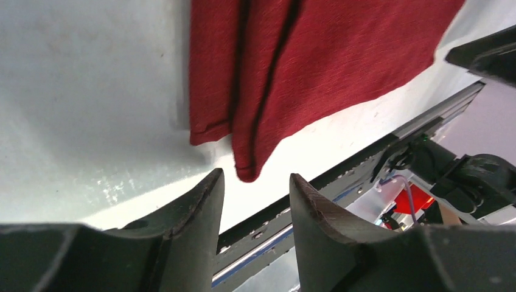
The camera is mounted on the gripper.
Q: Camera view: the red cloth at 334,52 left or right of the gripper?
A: Right, that's it.
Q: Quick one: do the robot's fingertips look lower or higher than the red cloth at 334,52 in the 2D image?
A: In the 2D image, the robot's fingertips appear lower than the red cloth at 334,52.
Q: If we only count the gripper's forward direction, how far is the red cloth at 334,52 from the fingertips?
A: Roughly 4cm.
